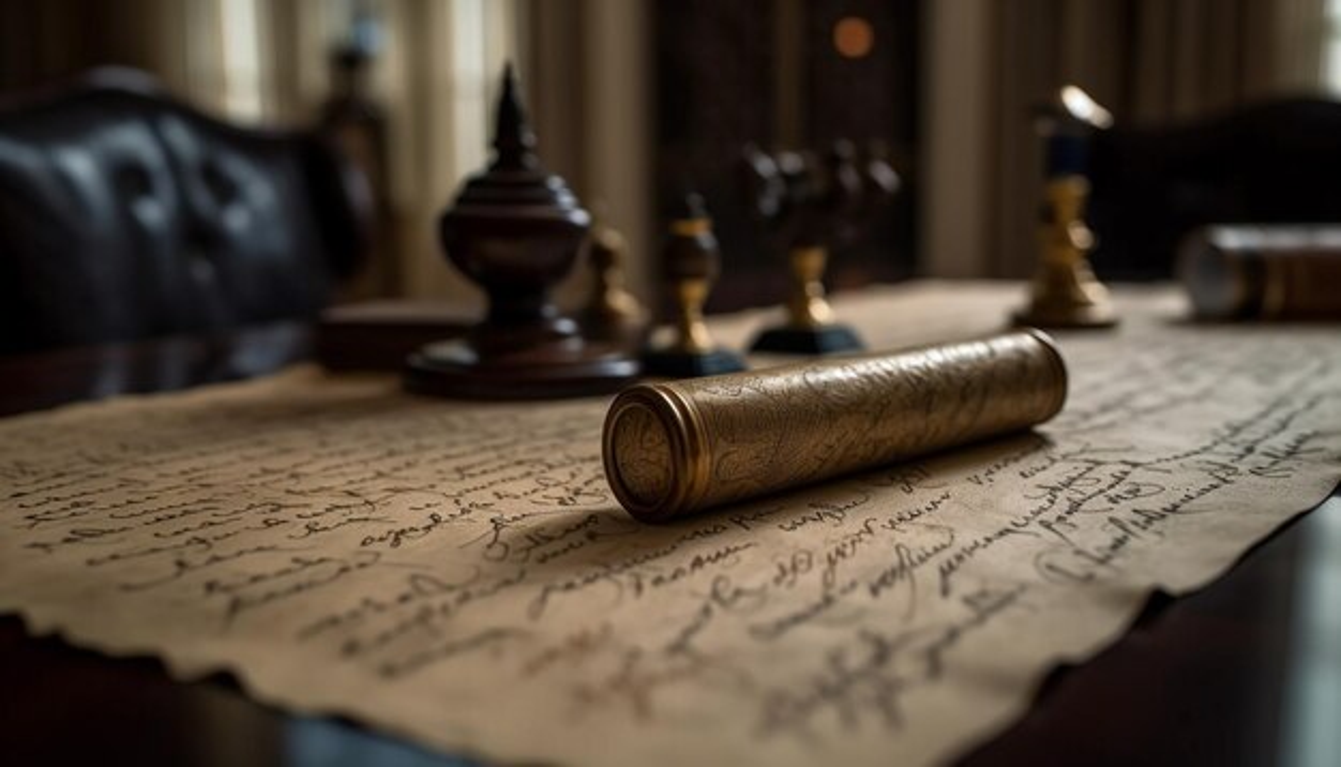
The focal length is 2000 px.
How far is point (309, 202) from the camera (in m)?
1.489
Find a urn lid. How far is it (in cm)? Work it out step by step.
Location: (515, 174)
Edge pixels: (504, 69), (523, 217)
Size in the image = sqrt((523 - 504)^2 + (217 - 69)^2) = 149 px
Physical size: about 7.2 cm
Distance = focal length * physical size / size in the image = 2000 * 7.2 / 149 = 96.6 cm
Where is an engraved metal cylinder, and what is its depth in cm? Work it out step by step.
Location: (821, 420)
Edge pixels: (607, 463), (1065, 369)
Size in the image = sqrt((1065 - 607)^2 + (463 - 369)^2) = 468 px
Physical size: about 17.1 cm
Distance = focal length * physical size / size in the image = 2000 * 17.1 / 468 = 73.1 cm
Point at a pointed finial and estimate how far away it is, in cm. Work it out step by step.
Location: (513, 129)
Edge pixels: (508, 63), (517, 168)
Size in the image = sqrt((517 - 508)^2 + (168 - 63)^2) = 105 px
Physical size: about 5.1 cm
Distance = focal length * physical size / size in the image = 2000 * 5.1 / 105 = 97.1 cm
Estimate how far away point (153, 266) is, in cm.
132.7
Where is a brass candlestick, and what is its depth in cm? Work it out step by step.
Location: (1065, 221)
Edge pixels: (1065, 326), (1070, 86)
Size in the image = sqrt((1070 - 1065)^2 + (326 - 86)^2) = 240 px
Physical size: about 15.3 cm
Distance = focal length * physical size / size in the image = 2000 * 15.3 / 240 = 127.5 cm
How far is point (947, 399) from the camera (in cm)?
77.9
